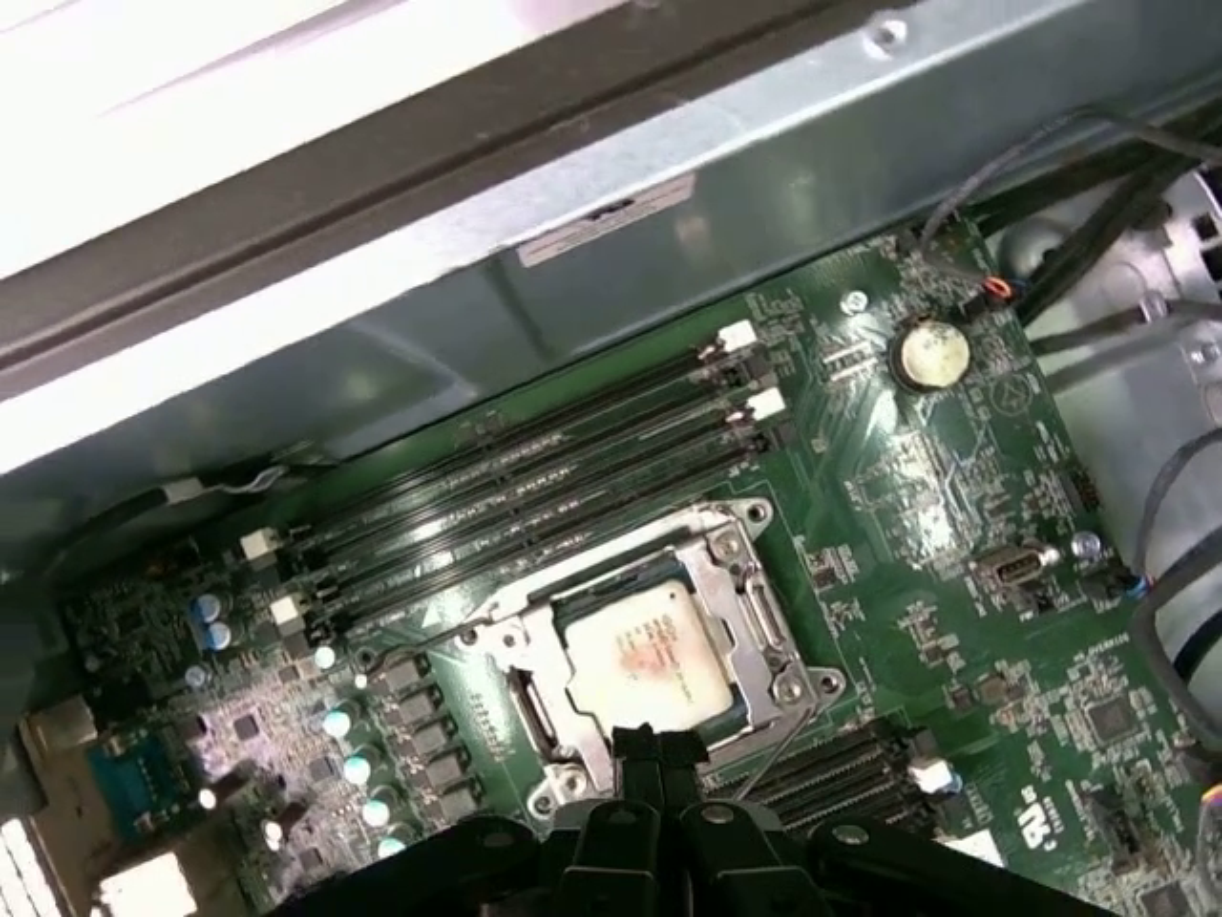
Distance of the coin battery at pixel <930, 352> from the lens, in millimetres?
Close to 221 mm.
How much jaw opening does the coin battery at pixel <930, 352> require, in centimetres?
It's about 2.3 cm across.
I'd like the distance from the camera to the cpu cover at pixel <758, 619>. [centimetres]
Maybe 22.1 cm.
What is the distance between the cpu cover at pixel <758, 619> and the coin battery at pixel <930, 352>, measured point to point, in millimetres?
Close to 93 mm.
